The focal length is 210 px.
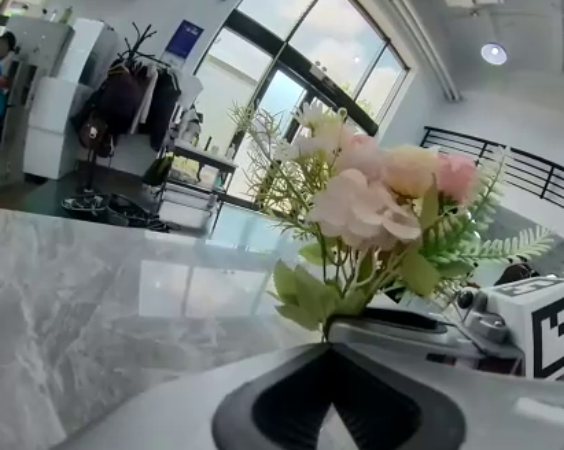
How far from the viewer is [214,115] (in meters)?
2.906

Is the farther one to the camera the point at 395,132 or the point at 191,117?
the point at 395,132

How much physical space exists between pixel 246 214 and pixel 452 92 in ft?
18.058

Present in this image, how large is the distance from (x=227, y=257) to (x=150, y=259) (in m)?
0.176

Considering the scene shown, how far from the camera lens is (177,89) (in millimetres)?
2157

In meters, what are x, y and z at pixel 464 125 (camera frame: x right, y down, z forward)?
(3.932, -2.386, 3.325)

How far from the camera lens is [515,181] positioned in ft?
7.633

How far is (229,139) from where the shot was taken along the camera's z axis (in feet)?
10.274

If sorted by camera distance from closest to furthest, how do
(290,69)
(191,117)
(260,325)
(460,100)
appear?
1. (260,325)
2. (191,117)
3. (290,69)
4. (460,100)

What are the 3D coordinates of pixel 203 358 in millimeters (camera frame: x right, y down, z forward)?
(-107, 167, 236)

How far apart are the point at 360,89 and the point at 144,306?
4.574 m

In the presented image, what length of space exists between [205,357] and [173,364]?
4.1cm

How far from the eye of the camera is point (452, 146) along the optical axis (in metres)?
3.529

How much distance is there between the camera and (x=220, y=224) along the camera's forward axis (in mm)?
2720

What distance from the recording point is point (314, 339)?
338 mm

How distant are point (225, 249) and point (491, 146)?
201.41 inches

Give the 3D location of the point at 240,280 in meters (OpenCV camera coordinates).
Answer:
(-0.089, 0.116, 0.436)

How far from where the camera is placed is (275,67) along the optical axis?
2.882 metres

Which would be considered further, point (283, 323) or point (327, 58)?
point (327, 58)

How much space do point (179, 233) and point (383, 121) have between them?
14.346ft

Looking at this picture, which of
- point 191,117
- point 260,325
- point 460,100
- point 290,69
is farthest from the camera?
point 460,100

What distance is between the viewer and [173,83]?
210.3 cm

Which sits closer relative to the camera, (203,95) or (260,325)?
(260,325)
